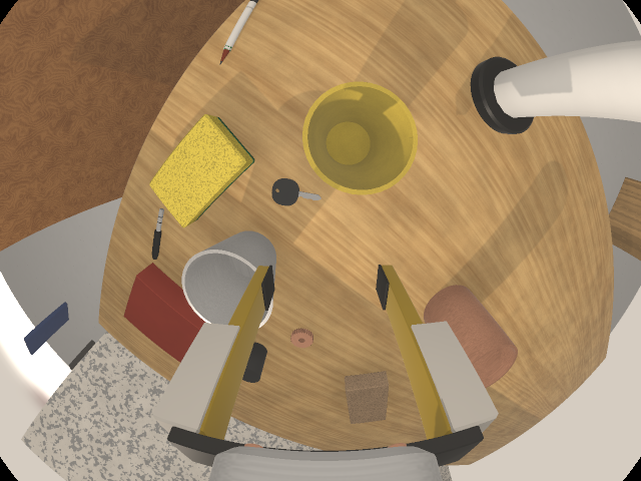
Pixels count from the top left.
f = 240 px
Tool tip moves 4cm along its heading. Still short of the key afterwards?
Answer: yep
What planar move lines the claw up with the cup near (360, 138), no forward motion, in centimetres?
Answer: right: 3.3cm, then up: 9.7cm
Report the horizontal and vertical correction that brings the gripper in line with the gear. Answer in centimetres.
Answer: left: 2.8cm, then down: 13.9cm
